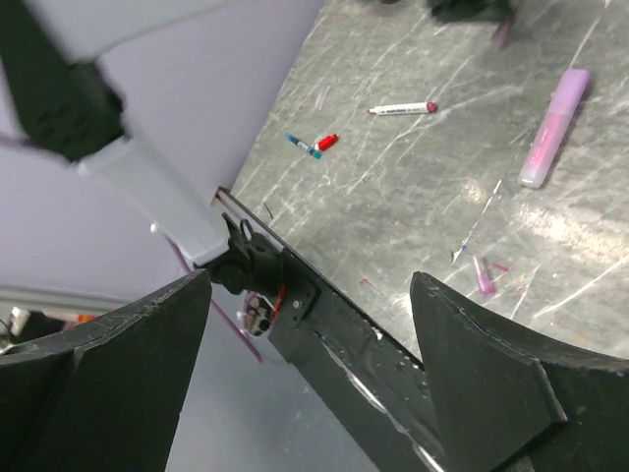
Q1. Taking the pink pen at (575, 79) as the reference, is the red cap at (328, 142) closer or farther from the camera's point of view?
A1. farther

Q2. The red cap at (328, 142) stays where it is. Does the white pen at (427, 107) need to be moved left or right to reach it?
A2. left

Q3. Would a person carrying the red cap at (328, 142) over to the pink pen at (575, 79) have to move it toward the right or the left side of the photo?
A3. right

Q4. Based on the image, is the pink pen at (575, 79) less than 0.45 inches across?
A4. Nope.

